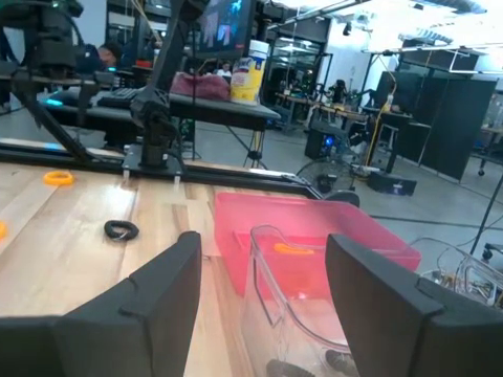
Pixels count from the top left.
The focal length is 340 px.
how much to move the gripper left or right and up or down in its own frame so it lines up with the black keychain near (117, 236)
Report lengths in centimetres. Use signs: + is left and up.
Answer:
(+17.6, -17.2)
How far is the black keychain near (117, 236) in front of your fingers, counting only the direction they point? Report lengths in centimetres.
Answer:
32.7
